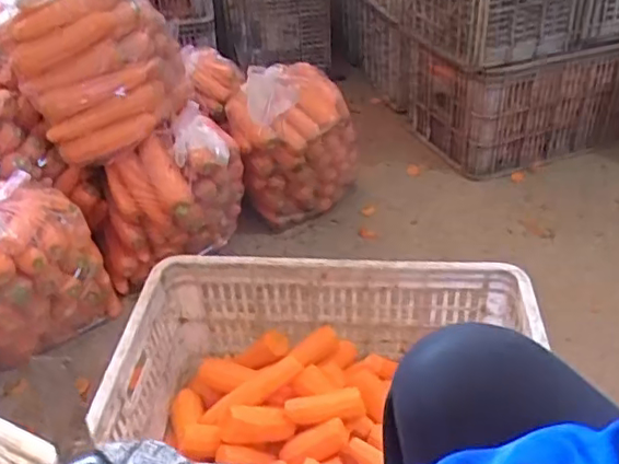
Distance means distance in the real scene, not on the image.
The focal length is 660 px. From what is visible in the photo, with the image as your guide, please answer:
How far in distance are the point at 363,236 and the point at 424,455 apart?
975mm

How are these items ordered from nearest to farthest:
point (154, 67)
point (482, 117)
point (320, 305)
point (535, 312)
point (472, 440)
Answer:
1. point (472, 440)
2. point (535, 312)
3. point (320, 305)
4. point (154, 67)
5. point (482, 117)

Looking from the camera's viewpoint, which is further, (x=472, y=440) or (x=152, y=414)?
(x=152, y=414)

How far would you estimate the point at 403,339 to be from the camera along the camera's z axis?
101.1 centimetres

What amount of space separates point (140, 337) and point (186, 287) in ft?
0.431

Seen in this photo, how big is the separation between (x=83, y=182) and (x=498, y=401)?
1.018 m

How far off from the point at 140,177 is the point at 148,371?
1.420 ft

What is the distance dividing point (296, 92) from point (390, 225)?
36.8 cm

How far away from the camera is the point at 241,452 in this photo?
84.3 cm

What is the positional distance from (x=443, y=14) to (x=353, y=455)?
1.145 metres

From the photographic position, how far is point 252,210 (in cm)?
144.8

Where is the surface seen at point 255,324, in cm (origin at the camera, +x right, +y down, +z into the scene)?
(-8.4, 14.4, 102.8)

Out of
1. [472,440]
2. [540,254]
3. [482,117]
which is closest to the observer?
[472,440]

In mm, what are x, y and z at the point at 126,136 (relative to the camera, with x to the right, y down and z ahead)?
(-340, -177, 1224)

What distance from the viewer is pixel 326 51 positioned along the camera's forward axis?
7.294 feet

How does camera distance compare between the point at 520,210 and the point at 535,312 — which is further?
the point at 520,210

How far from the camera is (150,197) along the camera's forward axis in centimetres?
120.5

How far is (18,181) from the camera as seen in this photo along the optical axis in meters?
1.112

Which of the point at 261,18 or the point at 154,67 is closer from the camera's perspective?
the point at 154,67

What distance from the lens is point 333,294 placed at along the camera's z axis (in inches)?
37.91

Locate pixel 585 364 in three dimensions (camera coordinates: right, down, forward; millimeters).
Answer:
(516, 248, 1232)

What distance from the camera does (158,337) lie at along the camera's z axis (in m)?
0.928

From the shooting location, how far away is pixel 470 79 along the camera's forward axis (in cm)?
150.3
